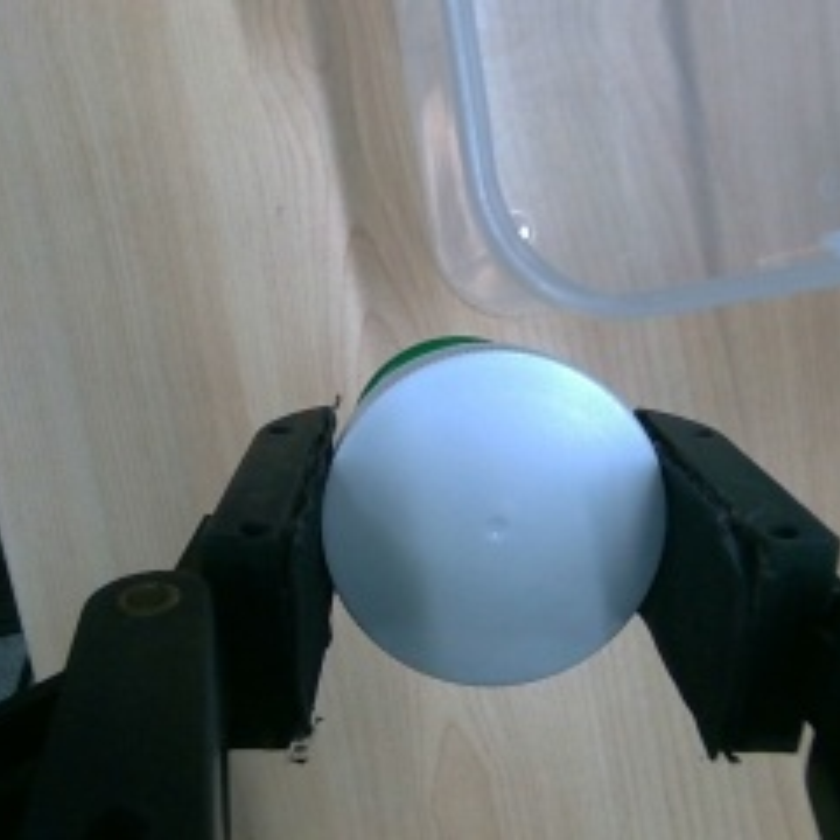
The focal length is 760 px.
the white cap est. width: 0.038 meters
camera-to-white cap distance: 0.083 meters
